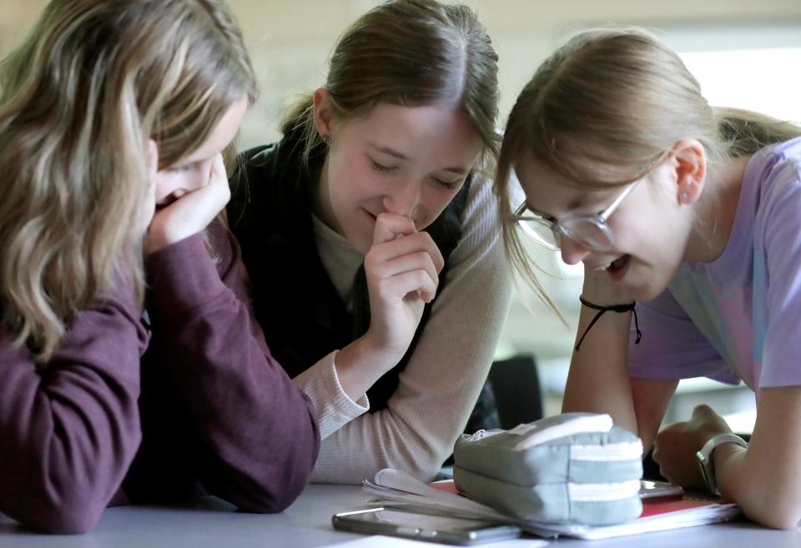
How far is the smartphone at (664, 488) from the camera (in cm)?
219.1
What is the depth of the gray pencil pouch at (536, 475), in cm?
204.7
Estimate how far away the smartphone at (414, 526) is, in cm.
208.2
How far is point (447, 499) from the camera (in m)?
2.132
